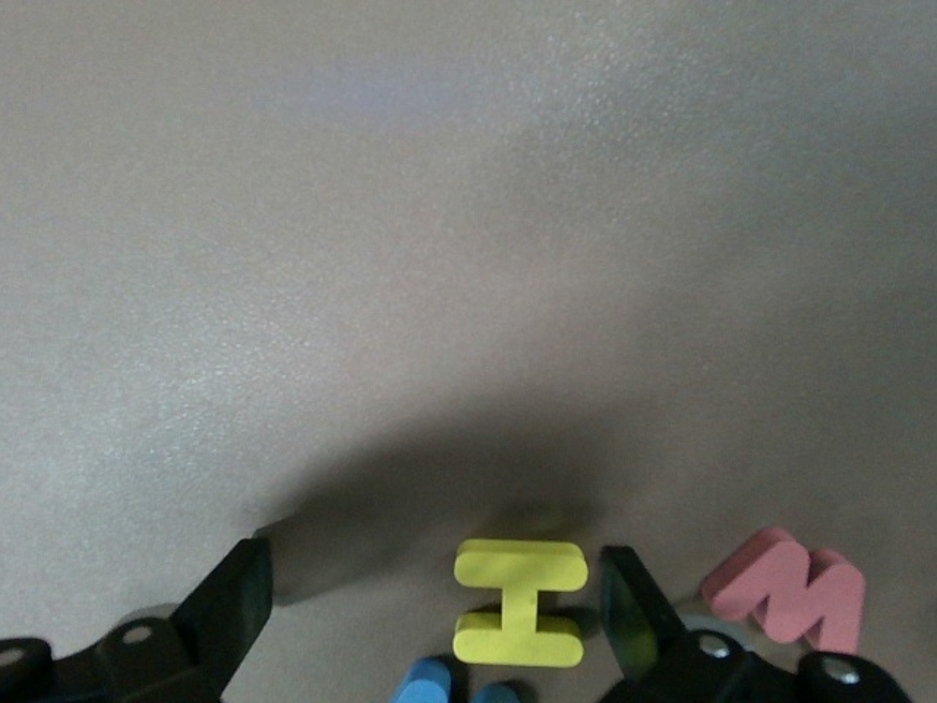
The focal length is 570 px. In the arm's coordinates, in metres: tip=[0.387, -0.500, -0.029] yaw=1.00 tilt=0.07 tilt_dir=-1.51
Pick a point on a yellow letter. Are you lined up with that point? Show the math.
Yellow letter: at (520, 620)
Where the gripper would land: (437, 572)
Gap right in the picture ≈ 0.024 m
Gap up in the picture ≈ 0.002 m
Picture right, in the arm's axes = (cos(yaw), sin(yaw)) = (cos(1.00), sin(1.00)) = (0.540, 0.841)
Picture up, in the arm's axes = (-sin(yaw), cos(yaw)) = (-0.841, 0.540)
Move = gap right × picture right + gap up × picture up = 0.024 × (0.540, 0.841) + 0.002 × (-0.841, 0.540) = (0.011, 0.021) m
New position = tip + move = (0.387, -0.500) + (0.011, 0.021) = (0.398, -0.479) m
Distance to move = √(0.011² + 0.021²) = 0.024 m
Lined up (within 0.02 m)? 0.024 ≥ 0.02, so no
